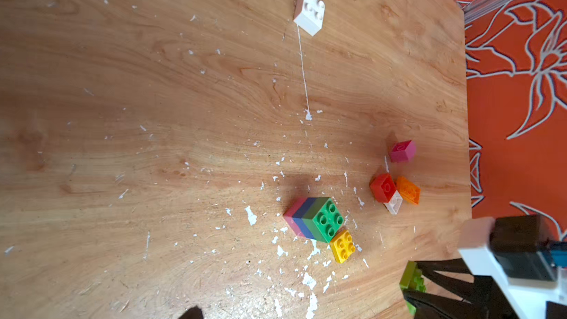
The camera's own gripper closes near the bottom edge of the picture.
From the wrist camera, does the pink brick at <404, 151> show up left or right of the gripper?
Right.
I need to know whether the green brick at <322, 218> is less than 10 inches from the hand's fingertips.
Yes.
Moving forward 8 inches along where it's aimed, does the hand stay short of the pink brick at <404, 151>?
Yes.
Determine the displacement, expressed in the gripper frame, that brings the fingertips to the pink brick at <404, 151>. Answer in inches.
Right: 6.2 inches, then down: 1.4 inches, then forward: 11.9 inches.
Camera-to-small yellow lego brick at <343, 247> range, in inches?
~12.3 inches.
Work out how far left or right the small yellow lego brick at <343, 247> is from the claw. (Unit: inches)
Right: 1.9 inches.
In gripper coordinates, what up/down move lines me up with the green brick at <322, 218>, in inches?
Down: 1.7 inches.
